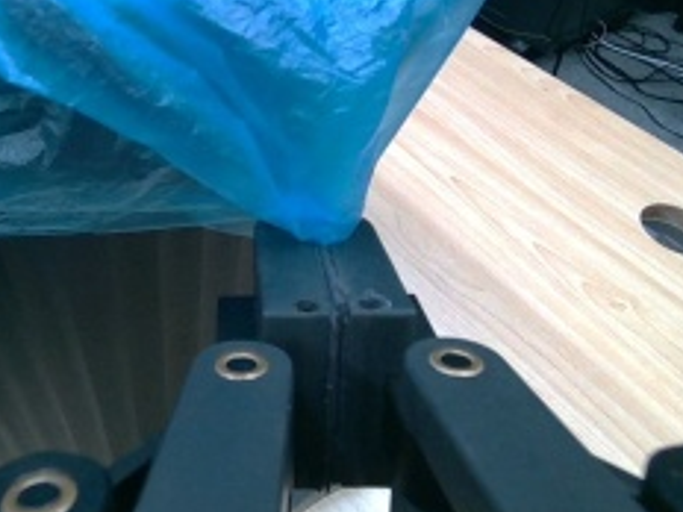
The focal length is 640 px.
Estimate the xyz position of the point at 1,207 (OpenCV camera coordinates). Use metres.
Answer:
(-0.052, -0.007, 0.092)

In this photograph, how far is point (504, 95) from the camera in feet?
1.829

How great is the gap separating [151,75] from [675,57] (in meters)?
2.228

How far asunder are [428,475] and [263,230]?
0.148ft

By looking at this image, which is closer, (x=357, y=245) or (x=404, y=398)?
(x=404, y=398)

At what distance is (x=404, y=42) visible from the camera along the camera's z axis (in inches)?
3.38

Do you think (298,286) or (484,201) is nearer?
(298,286)

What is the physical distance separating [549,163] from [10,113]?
0.470 meters

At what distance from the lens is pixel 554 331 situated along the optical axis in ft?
1.312

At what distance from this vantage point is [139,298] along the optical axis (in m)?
0.164

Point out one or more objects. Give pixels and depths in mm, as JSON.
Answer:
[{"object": "bag", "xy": [42, 45], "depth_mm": 73}]

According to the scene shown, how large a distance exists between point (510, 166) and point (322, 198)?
42.8 cm

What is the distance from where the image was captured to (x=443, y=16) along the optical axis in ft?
0.296

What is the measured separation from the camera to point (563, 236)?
45.4 centimetres

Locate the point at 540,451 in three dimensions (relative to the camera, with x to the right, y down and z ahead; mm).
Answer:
(17, 17, 60)

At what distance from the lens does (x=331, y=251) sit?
96 millimetres

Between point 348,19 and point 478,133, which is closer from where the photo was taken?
point 348,19

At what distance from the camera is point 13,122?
8.5cm
